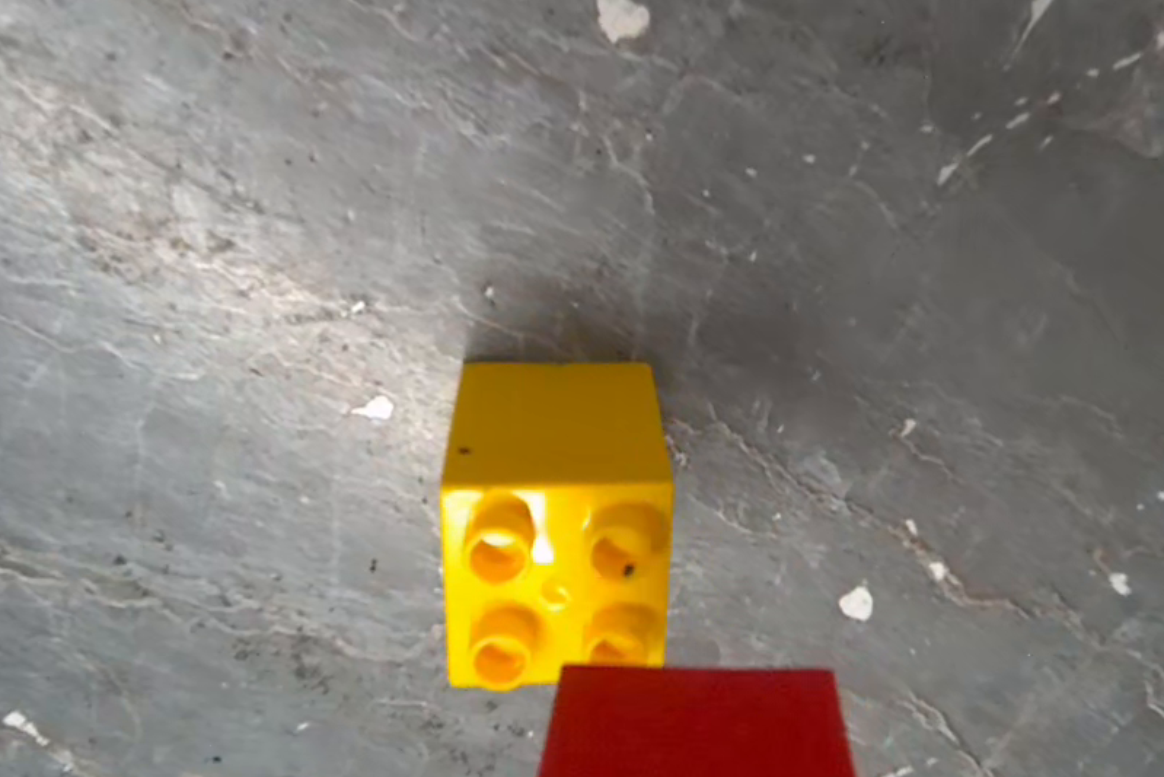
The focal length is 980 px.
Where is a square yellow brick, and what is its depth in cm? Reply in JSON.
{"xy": [555, 455], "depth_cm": 13.8}
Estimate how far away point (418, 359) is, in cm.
16.3
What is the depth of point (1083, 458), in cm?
18.8
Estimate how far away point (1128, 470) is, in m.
0.19
